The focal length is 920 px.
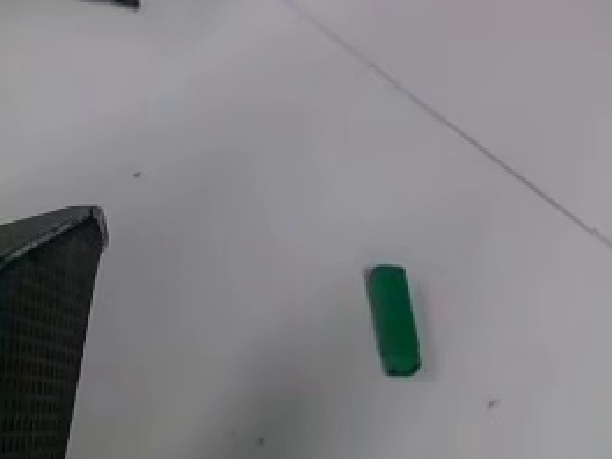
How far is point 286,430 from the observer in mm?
244

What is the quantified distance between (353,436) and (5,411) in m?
0.18

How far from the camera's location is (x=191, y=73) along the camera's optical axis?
0.32 meters

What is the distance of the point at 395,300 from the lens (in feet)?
0.91

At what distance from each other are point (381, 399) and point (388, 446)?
0.01 metres

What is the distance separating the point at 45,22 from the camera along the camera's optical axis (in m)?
0.32

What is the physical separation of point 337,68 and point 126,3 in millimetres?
84

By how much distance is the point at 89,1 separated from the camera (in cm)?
33.1

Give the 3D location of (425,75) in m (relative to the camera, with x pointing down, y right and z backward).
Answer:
(-0.063, 0.048, -0.370)

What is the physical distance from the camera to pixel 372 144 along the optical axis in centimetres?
33.2

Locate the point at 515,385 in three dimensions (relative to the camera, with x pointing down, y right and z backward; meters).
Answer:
(0.047, 0.063, -0.280)

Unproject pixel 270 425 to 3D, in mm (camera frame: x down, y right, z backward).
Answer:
(52, -10, -244)

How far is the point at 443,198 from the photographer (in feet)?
1.07

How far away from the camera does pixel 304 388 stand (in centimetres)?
25.5

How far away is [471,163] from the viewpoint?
343 millimetres
